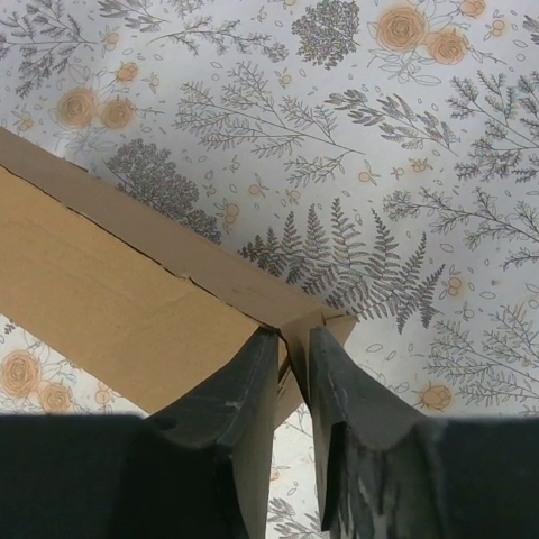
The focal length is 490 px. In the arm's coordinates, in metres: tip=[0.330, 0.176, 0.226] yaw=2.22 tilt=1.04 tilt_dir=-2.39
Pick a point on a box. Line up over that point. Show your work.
Box: at (146, 303)
Going straight down, the gripper lands at: (348, 345)
Error right in the picture ≈ -0.066 m
Error up in the picture ≈ 0.014 m
Picture right, in the arm's axes = (cos(yaw), sin(yaw)) = (cos(2.22), sin(2.22)) = (-0.605, 0.797)
Picture up, in the arm's axes = (-sin(yaw), cos(yaw)) = (-0.797, -0.605)
Move = error right × picture right + error up × picture up = -0.066 × (-0.605, 0.797) + 0.014 × (-0.797, -0.605) = (0.029, -0.061) m
Target = tip + move = (0.330, 0.176) + (0.029, -0.061) = (0.359, 0.115) m
Distance to move = √(0.029² + (-0.061)²) = 0.068 m
Lined up already (within 0.02 m)? 0.068 ≥ 0.02, so no
